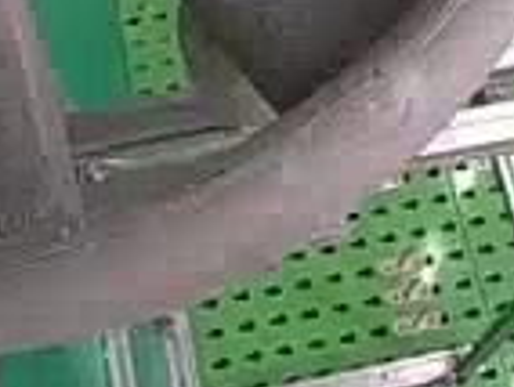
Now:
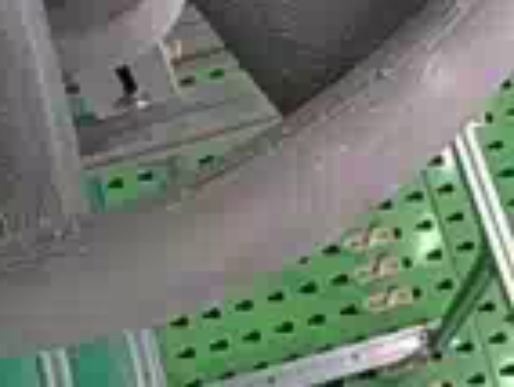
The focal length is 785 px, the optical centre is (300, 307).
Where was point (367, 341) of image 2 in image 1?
[395, 363]
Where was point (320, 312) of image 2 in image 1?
[351, 332]
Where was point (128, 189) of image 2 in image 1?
hidden
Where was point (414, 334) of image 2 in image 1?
[441, 358]
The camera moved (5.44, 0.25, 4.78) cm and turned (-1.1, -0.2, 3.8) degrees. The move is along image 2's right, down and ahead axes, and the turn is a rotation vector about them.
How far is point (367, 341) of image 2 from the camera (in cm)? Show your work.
In image 1: (395, 363)
Lens distortion: small
Without the rotation = (395, 363) rotated by (1.1, 0.2, -3.8) degrees = (401, 341)
Disparity in x = 401 - 367 = 34 px
Pixels from centre = 401 - 300 = 101 px
Depth = (focal length * move right - pixels from centre * move ahead) / disparity = (785 * 5.44 - 101 * 4.78) / 34 = (4270.4 - 482.78) / 34 = 3787.62 / 34 = 111.4 cm
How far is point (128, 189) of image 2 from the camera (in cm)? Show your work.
In image 1: hidden, so can't triangulate
Depth by eye ~ 123.2 cm
